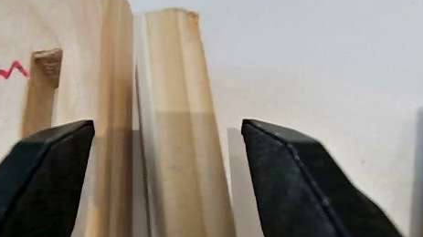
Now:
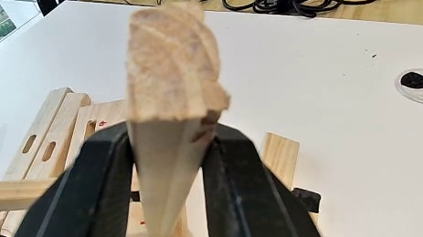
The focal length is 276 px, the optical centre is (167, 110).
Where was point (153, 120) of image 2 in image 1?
moved
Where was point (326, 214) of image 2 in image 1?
out of view
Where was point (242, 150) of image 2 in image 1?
on the gripper
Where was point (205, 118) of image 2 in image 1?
moved
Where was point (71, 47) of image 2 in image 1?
out of view
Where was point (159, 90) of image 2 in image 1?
moved
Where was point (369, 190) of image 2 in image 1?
out of view
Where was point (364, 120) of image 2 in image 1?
out of view
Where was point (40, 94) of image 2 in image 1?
out of view
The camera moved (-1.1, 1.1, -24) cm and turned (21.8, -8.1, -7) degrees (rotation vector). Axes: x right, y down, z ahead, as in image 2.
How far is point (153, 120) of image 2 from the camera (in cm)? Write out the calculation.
In image 1: it moved, so can't triangulate
Depth by eye ≈ 6.9 cm
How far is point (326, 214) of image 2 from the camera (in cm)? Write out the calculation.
In image 1: out of view, so can't triangulate
Depth by eye ≈ 25.5 cm
